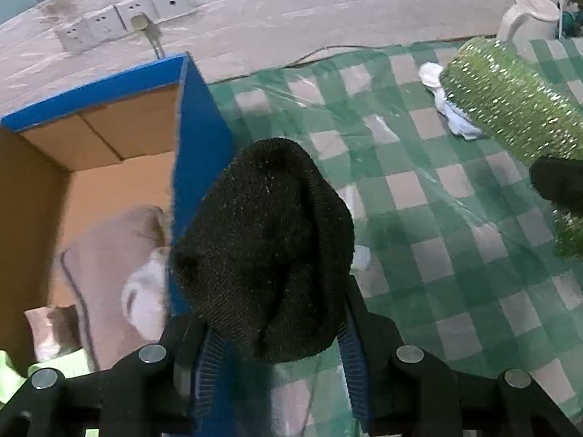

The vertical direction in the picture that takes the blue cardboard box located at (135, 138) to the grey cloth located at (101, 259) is down.
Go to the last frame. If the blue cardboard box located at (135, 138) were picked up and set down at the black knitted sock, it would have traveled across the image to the right.
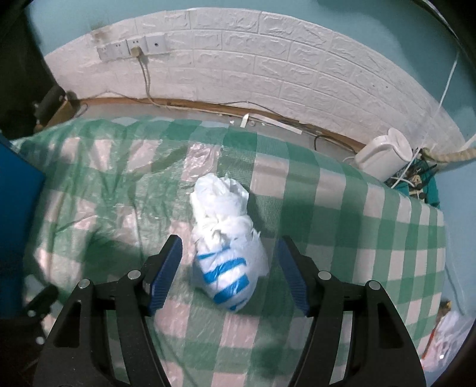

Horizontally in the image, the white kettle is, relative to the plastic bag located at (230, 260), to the right.
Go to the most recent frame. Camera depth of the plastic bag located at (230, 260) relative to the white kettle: closer.
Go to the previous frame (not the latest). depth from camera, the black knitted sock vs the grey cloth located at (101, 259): closer
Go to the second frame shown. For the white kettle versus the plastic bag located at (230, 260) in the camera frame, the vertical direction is up.
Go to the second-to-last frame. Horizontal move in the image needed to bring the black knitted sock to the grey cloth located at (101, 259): left.
